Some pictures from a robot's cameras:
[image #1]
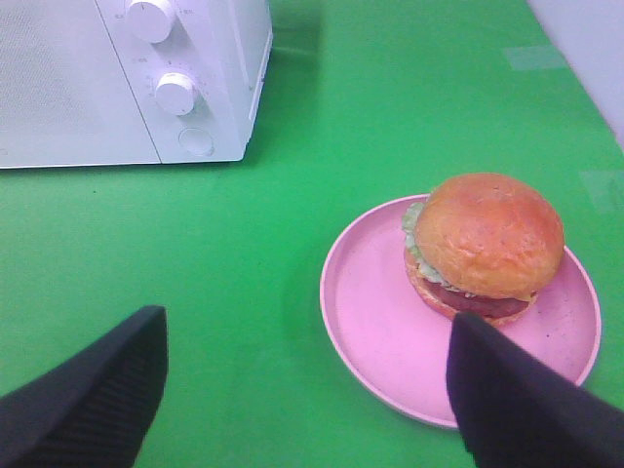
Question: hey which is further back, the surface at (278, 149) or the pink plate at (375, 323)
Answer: The surface at (278, 149).

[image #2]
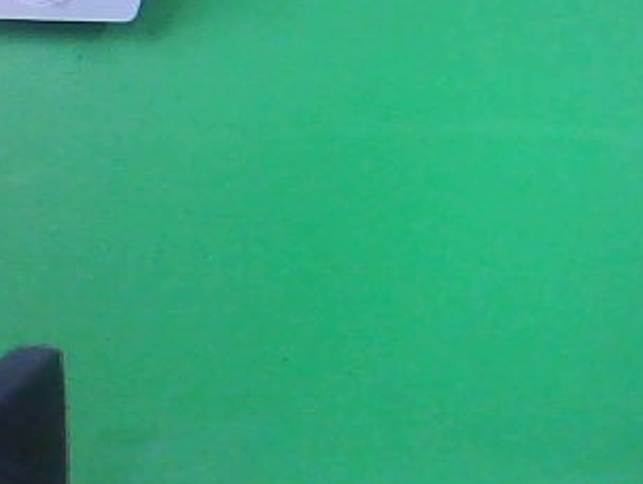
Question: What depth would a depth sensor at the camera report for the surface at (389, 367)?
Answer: About 411 mm.

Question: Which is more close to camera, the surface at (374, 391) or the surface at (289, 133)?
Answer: The surface at (374, 391).

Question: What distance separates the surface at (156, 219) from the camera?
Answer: About 458 mm.

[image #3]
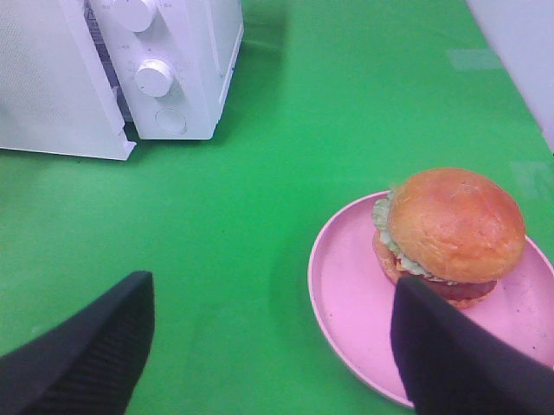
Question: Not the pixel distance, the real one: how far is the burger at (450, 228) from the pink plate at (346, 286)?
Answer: About 113 mm.

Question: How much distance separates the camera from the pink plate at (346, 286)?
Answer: About 395 mm.

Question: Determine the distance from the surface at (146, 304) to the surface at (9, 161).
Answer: About 528 mm.

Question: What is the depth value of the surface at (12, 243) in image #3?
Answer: About 454 mm.

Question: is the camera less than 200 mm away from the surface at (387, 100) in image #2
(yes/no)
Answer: No.

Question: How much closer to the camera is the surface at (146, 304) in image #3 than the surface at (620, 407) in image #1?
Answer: 226 mm.

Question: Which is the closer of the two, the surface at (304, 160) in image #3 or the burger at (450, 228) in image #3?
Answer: The burger at (450, 228) in image #3.

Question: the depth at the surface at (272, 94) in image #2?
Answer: About 503 mm.

